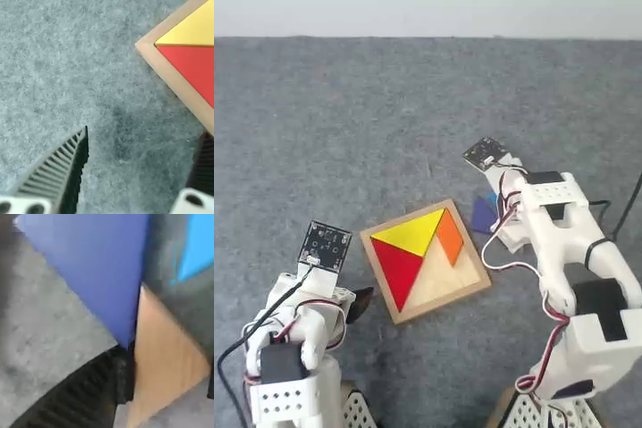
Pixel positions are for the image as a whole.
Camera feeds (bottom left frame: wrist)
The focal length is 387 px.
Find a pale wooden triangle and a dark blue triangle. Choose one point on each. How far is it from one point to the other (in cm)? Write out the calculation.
Pale wooden triangle: pixel (164, 357), depth ≈ 11.5 cm
Dark blue triangle: pixel (98, 251), depth ≈ 10.1 cm
Gap across the image ≈ 3.5 cm
Depth gap = 11.5 - 10.1 = 1.4 cm
Total distance = sqrt(gap across the image^2 + depth gap^2) = sqrt(3.5^2 + 1.4^2) = 3.8 cm
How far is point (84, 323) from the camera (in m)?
0.12
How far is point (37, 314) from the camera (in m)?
0.12
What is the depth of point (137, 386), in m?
0.12
